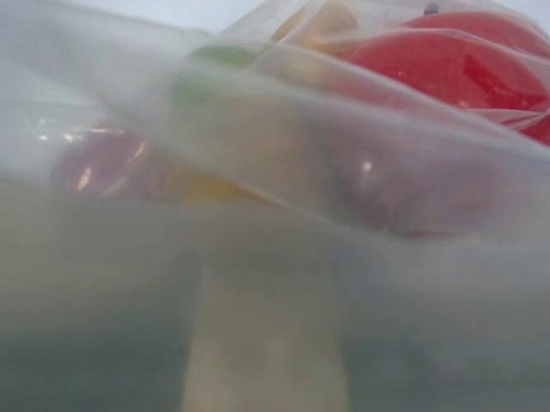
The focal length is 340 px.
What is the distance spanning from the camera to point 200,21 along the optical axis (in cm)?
20.5
